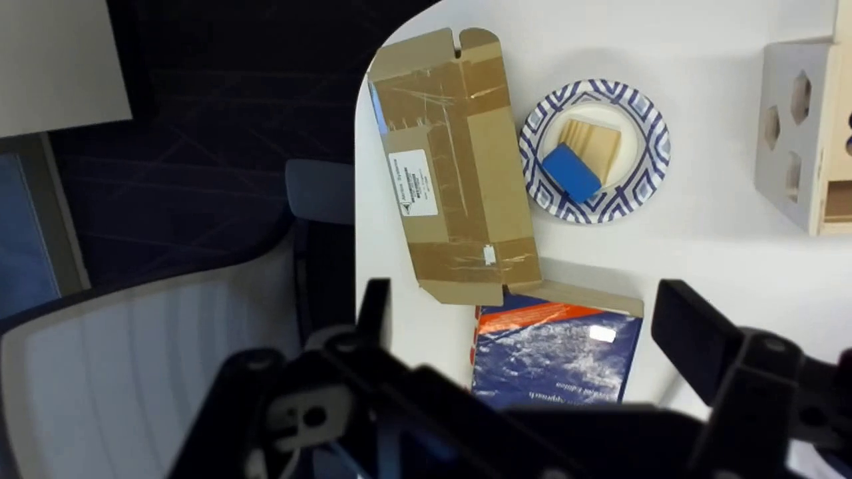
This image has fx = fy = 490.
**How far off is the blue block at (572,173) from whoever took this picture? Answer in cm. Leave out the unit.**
52

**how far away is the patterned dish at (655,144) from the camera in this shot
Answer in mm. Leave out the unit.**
490

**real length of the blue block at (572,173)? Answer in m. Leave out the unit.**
0.06

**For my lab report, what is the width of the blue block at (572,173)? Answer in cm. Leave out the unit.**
3

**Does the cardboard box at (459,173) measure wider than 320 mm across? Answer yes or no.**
No

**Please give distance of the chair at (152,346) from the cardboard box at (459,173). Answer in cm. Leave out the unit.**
47

